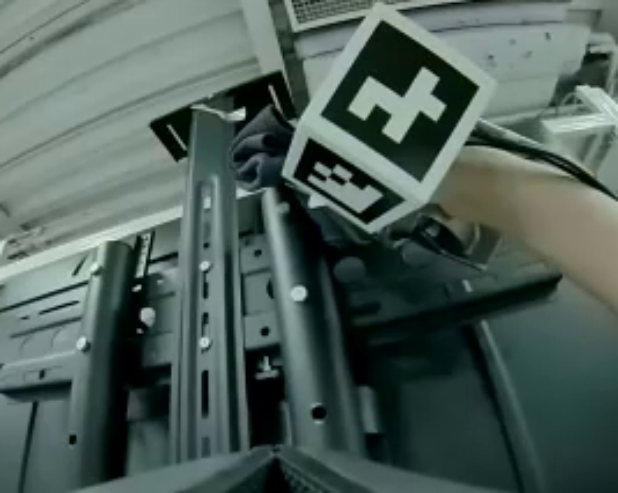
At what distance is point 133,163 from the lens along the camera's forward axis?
1832 millimetres

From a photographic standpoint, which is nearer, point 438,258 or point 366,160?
point 366,160

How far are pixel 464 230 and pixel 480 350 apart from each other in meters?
0.17

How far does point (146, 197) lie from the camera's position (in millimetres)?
1933

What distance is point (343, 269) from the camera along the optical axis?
327 millimetres

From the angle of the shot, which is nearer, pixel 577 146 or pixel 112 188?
pixel 577 146

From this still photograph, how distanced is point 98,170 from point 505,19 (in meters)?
2.18

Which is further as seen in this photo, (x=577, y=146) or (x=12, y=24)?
(x=12, y=24)

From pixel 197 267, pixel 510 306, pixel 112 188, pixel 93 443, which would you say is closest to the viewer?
pixel 93 443

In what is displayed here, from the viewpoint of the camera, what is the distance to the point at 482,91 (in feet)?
0.45

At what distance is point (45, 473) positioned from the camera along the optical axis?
332 mm

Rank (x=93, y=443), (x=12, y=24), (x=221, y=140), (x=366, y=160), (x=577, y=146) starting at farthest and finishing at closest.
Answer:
(x=12, y=24)
(x=577, y=146)
(x=221, y=140)
(x=93, y=443)
(x=366, y=160)

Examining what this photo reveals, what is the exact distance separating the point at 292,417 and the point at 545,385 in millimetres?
253

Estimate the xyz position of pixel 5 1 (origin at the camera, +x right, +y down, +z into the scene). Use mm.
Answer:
(-1234, -1082, 1005)

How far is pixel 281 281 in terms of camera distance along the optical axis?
0.28m

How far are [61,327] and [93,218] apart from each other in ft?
6.03

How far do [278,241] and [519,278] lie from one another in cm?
21.2

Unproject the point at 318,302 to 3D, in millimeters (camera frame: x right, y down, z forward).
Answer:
(8, 43, 268)

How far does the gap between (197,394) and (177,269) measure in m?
0.15

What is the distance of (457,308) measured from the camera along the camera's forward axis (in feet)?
0.94

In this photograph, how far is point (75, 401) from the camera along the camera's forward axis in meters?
0.25

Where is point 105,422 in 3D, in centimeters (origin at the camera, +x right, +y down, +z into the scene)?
(-17.6, 15.3, 25.2)

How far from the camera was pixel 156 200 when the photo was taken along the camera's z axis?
6.249 feet
